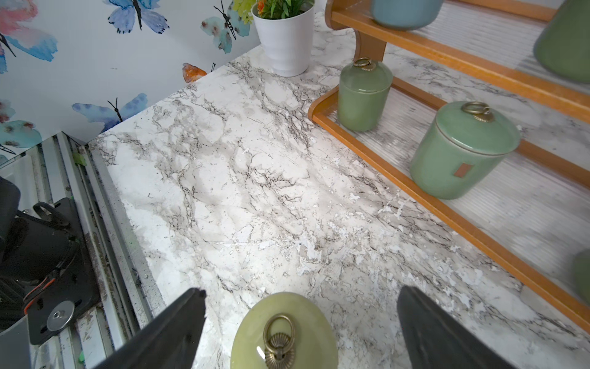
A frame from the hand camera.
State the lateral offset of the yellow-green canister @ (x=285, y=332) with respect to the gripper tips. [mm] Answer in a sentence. Taken left-right from the claw, the yellow-green canister @ (x=285, y=332) is located 9 millimetres to the left.
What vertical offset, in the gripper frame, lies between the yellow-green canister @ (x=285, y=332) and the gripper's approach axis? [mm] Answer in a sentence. From the hand camera's perspective, the yellow-green canister @ (x=285, y=332) is offset from the gripper centerline by 68 millimetres down.
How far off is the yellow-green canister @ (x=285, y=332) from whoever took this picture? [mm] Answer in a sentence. Seen from the camera, the yellow-green canister @ (x=285, y=332) lies at a depth of 148 millimetres.
